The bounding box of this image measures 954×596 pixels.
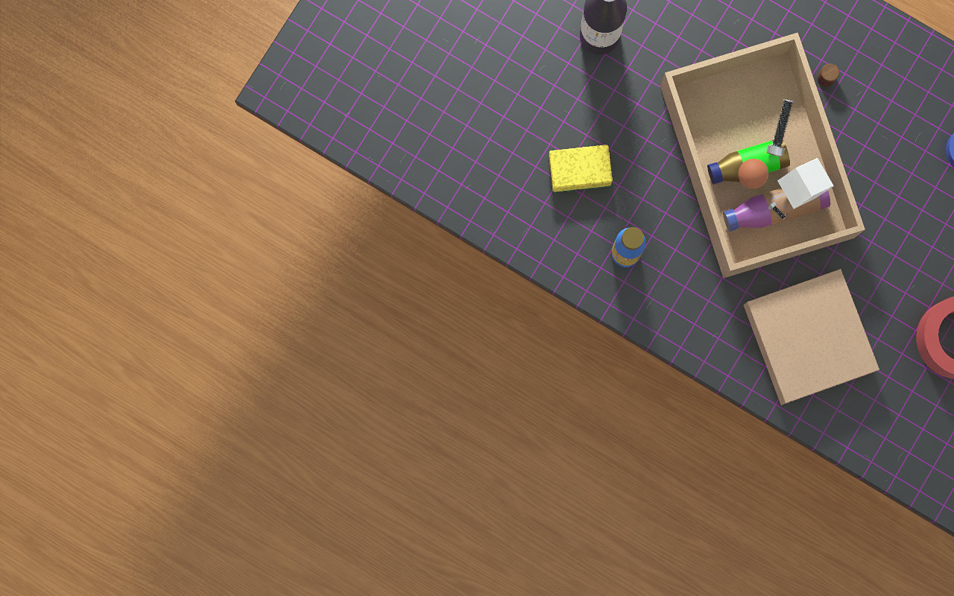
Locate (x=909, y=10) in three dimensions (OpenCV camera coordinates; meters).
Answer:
(0.797, -0.531, 3.212)

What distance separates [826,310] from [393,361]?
3.047ft

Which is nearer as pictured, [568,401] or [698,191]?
[698,191]

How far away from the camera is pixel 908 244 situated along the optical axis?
8.313 feet

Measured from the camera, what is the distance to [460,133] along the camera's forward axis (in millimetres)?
2562

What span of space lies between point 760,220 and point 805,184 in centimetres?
9.4

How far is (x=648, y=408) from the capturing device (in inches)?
122.93

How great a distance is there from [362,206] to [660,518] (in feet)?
2.548

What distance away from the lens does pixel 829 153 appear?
98.35 inches

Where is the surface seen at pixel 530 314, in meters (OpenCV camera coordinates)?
(0.096, 0.030, 3.147)

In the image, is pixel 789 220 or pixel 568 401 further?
pixel 568 401

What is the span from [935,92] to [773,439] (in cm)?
79.5

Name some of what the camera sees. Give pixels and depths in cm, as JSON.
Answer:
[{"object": "bottle", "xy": [628, 246], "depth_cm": 240.2}, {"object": "bolt", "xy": [780, 130], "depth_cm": 248.1}]

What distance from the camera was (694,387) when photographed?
10.257 feet

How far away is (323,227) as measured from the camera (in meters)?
3.171

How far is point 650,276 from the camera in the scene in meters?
2.532

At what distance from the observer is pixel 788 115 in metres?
2.558
